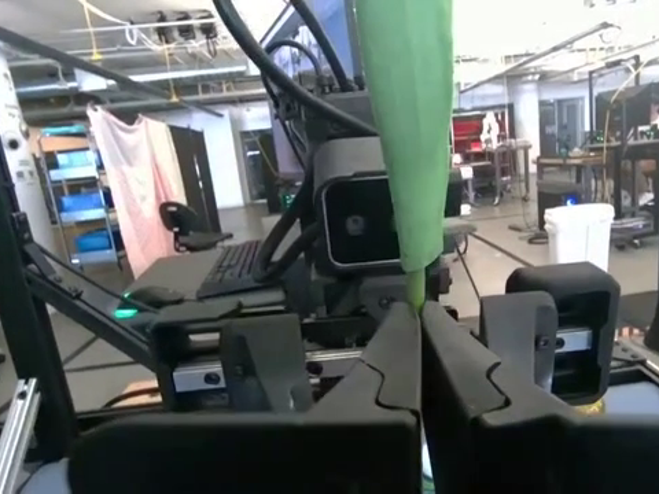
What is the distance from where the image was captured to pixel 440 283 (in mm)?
186

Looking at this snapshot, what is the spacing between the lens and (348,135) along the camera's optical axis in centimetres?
22.3

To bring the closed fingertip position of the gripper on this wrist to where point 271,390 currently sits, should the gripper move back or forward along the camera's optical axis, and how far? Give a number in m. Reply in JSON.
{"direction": "forward", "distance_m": 0.042}

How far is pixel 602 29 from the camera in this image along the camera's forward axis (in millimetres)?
4343

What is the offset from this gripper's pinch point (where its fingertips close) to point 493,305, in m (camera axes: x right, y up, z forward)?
(0.037, -0.002, 0.047)

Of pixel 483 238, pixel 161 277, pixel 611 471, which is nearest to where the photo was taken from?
pixel 611 471

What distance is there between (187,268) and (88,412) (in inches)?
22.86

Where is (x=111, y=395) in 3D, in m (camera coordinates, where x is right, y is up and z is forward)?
(-1.204, -0.831, 2.584)

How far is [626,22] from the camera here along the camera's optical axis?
434.2cm

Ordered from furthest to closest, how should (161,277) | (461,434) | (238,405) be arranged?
(161,277)
(238,405)
(461,434)

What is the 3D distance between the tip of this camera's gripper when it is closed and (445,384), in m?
0.034

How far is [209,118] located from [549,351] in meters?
4.911

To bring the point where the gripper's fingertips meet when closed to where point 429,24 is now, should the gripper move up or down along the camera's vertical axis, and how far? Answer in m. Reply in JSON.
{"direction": "up", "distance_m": 0.058}

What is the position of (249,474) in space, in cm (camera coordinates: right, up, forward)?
(-0.6, -1.8, 3.6)

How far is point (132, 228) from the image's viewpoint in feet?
11.700

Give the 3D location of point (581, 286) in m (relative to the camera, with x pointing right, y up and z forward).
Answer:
(0.097, -0.015, 0.161)

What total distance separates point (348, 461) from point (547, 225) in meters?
3.440

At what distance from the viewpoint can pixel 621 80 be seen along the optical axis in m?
4.441

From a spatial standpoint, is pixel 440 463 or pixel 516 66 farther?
pixel 516 66

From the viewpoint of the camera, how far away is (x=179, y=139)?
4.301 m

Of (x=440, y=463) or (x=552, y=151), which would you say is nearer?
(x=440, y=463)

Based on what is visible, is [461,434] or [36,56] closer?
[461,434]

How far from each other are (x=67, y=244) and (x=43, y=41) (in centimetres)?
189.0

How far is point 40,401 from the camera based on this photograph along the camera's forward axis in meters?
0.546

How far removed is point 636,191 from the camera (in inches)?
161.04

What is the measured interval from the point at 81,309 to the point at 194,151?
164.93 inches

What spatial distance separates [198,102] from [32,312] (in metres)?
4.526
